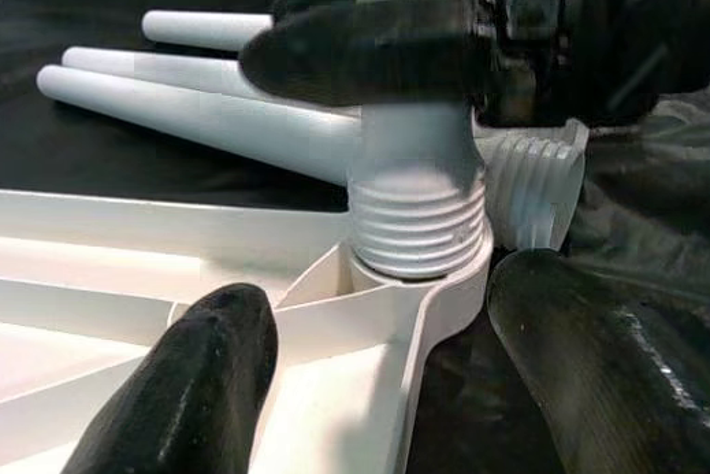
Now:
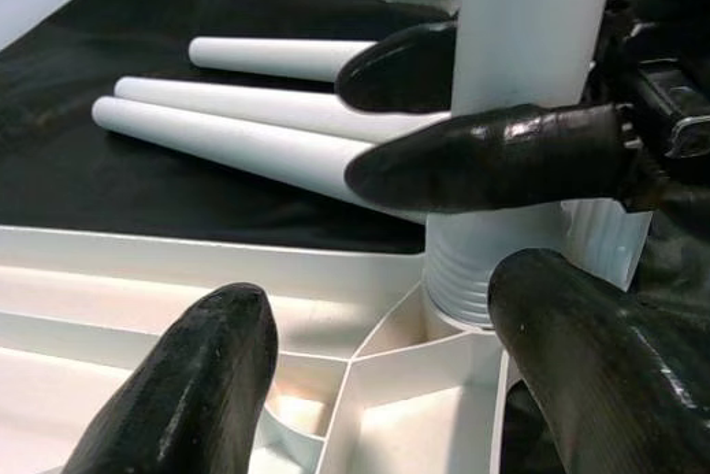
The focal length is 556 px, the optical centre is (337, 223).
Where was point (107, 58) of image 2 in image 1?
[58, 29]
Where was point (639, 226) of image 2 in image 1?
[566, 188]
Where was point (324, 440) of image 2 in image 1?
hidden
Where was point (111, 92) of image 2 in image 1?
[58, 61]
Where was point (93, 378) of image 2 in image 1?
[21, 338]
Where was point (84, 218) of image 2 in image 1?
[23, 184]
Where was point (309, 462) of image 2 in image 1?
hidden
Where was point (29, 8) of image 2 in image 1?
out of view
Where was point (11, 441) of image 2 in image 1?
out of view
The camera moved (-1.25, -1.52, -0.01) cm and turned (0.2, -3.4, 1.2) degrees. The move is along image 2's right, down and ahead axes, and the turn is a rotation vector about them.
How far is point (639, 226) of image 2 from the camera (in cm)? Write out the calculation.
Same point in image 1: (566, 188)
Lens distortion: small
Without the rotation = (566, 188) rotated by (-0.2, 3.4, -1.2) degrees = (605, 184)
Disparity in y = 184 - 226 = -42 px
Pixels from centre = 184 - 223 = -39 px
Depth = (focal length * move down - pixels from centre * move ahead) / disparity = (556 * (-1.52) - (-39) * (-0.01)) / (-42) = (-845.12 - 0.39) / (-42) = -845.51 / (-42) = 20.1 cm
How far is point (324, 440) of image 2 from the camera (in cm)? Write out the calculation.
Same point in image 1: hidden, so can't triangulate
Estimated depth ~ 17.3 cm
